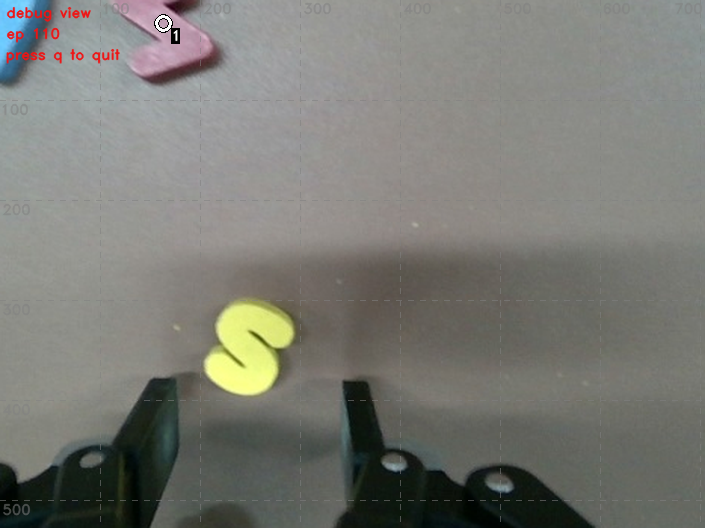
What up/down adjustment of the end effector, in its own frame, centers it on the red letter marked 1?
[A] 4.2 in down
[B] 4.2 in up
[B] 4.2 in up
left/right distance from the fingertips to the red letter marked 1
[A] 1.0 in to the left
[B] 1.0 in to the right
[A] 1.0 in to the left
